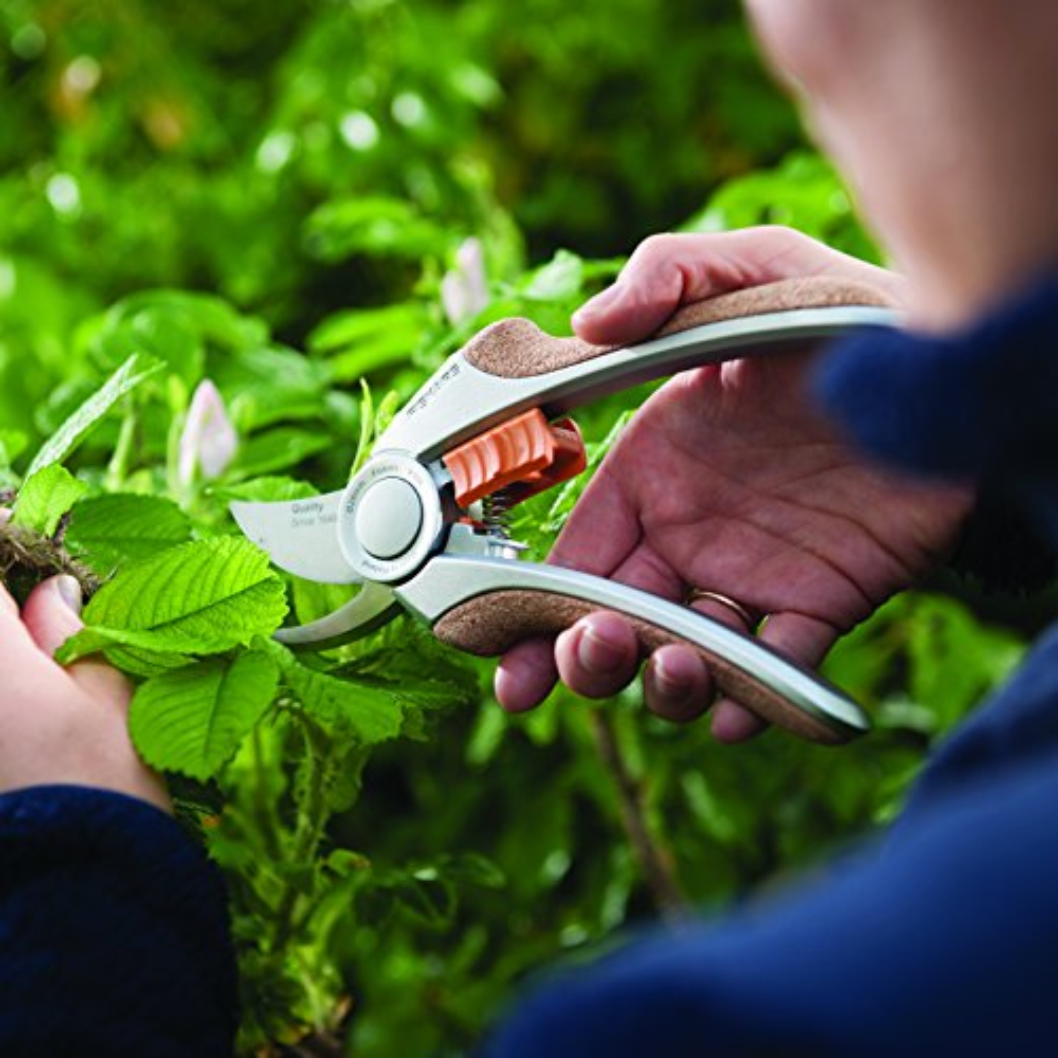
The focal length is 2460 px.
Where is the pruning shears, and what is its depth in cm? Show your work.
Position in the image: (517, 455)
Edges: (276, 563), (891, 322)
Size in the image = sqrt((891 - 276)^2 + (563 - 322)^2) = 661 px
Actual size ≈ 21.2 cm
Depth = focal length * actual size / size in the image = 2460 * 21.2 / 661 = 78.9 cm
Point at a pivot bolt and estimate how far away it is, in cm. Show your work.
Position in the image: (388, 519)
Edges: (379, 557), (398, 479)
Size in the image = sqrt((398 - 379)^2 + (557 - 479)^2) = 80 px
Actual size ≈ 2.6 cm
Depth = focal length * actual size / size in the image = 2460 * 2.6 / 80 = 80.0 cm
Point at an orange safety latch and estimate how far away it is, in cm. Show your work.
Position in the image: (517, 458)
Edges: (451, 475), (582, 441)
Size in the image = sqrt((582 - 451)^2 + (475 - 441)^2) = 135 px
Actual size ≈ 4.3 cm
Depth = focal length * actual size / size in the image = 2460 * 4.3 / 135 = 78.4 cm
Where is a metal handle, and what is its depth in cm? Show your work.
Position in the image: (568, 593)
Edges: (394, 589), (864, 716)
Size in the image = sqrt((864 - 394)^2 + (716 - 589)^2) = 487 px
Actual size ≈ 15.1 cm
Depth = focal length * actual size / size in the image = 2460 * 15.1 / 487 = 76.3 cm
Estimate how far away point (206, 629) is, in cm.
74.5
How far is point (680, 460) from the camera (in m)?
0.840
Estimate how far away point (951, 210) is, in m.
0.593
